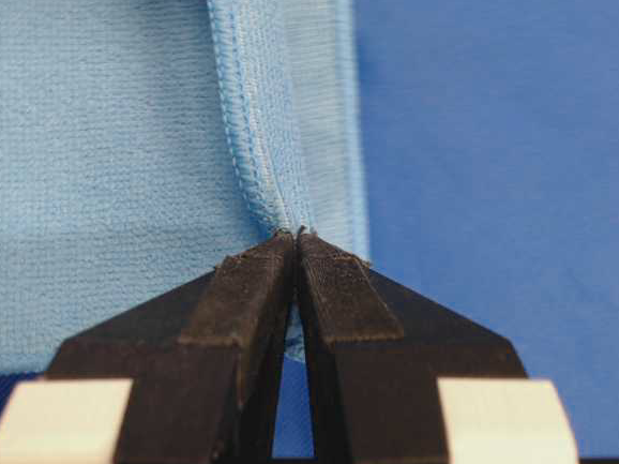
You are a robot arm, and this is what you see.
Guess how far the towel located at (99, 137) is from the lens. 18.0 cm
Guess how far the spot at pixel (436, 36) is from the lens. 20.4 cm
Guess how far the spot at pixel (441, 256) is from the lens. 19.6 cm
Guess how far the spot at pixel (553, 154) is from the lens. 20.5 cm
